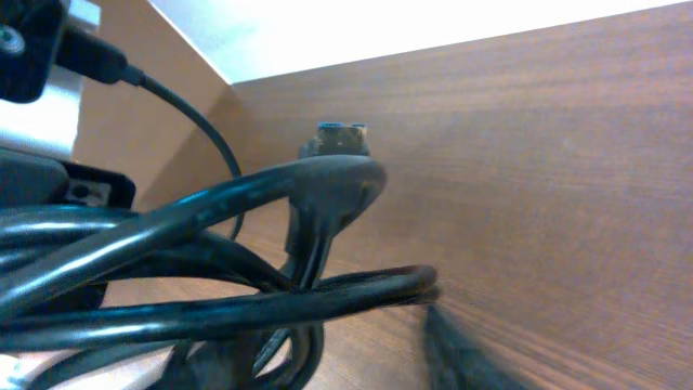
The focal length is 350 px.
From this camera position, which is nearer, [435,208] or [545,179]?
[545,179]

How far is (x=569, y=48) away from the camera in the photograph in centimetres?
41.3

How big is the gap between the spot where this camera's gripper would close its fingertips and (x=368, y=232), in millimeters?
323

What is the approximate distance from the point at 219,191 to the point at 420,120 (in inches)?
17.21

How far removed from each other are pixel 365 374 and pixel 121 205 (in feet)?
0.838

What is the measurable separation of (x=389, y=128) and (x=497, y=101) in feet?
0.489

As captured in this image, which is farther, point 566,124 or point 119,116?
point 119,116

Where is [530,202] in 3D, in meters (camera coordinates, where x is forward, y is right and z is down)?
(0.330, 0.176, 0.008)

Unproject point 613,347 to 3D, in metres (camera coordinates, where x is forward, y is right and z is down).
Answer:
(0.237, 0.184, 0.105)

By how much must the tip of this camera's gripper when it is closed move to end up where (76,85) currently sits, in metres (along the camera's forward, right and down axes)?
(0.043, -0.106, -0.078)

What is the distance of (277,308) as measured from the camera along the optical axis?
8.0 centimetres

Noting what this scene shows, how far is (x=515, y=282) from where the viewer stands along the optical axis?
0.971 ft

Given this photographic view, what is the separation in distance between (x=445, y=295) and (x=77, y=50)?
1.017ft

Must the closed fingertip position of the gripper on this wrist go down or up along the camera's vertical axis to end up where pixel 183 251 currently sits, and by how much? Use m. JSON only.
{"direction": "up", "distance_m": 0.021}

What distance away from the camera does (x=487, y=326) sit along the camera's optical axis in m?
0.287

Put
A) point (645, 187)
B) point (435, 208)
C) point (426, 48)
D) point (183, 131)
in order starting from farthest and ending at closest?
point (183, 131) → point (426, 48) → point (435, 208) → point (645, 187)

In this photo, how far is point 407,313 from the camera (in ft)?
1.088

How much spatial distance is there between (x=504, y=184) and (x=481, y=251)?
3.04 inches

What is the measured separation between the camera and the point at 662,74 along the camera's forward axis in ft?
1.088

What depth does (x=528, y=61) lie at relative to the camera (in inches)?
17.22

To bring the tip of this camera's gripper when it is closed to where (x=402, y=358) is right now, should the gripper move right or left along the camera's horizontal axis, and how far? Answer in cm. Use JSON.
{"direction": "right", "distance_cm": 5.2}

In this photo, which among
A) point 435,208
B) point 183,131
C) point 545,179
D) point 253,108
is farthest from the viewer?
point 183,131

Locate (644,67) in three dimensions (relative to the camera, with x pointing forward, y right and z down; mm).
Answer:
(345, 299, -125)

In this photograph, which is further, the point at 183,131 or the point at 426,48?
the point at 183,131

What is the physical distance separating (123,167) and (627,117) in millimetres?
980

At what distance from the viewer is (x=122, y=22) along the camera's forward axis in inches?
32.76

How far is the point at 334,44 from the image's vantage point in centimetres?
68.6
